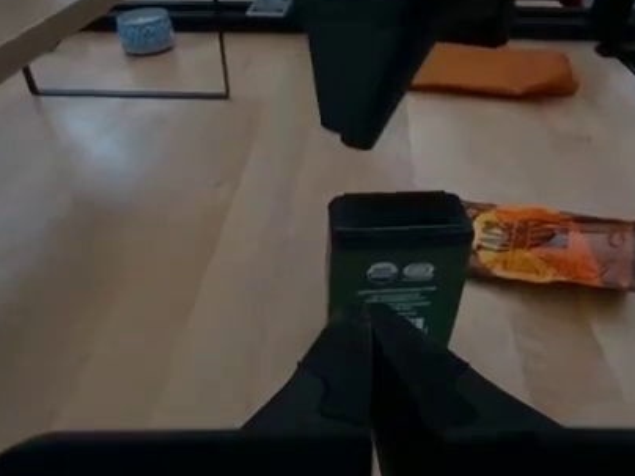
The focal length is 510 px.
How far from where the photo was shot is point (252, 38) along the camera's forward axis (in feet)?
2.038

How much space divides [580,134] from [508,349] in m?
0.260

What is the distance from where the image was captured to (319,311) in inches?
10.86

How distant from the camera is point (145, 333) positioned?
265mm

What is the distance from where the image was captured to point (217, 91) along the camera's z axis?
504mm

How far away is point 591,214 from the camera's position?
13.42 inches

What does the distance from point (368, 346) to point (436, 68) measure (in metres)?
0.494

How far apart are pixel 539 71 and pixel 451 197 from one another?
365 millimetres

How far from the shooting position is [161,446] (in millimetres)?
35

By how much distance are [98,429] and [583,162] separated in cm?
37.6

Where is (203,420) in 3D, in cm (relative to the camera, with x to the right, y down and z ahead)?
(-5.0, 8.1, 22.6)

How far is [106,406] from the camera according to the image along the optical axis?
9.12 inches

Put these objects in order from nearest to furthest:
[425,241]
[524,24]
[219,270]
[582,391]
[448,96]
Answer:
[425,241]
[582,391]
[219,270]
[448,96]
[524,24]

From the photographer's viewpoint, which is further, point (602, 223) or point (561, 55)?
point (561, 55)

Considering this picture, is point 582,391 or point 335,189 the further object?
point 335,189

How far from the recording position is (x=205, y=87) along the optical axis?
0.515m

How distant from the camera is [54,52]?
0.598m

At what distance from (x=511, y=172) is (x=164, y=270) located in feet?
0.855

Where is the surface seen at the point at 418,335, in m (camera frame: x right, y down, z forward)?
(0.018, 0.017, 0.088)

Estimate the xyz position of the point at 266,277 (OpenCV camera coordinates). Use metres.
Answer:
(-0.029, 0.023, 0.297)

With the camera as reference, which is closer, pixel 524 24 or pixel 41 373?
pixel 41 373

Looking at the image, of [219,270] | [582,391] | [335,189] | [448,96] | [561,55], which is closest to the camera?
[582,391]

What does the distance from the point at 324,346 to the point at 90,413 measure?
0.189 m
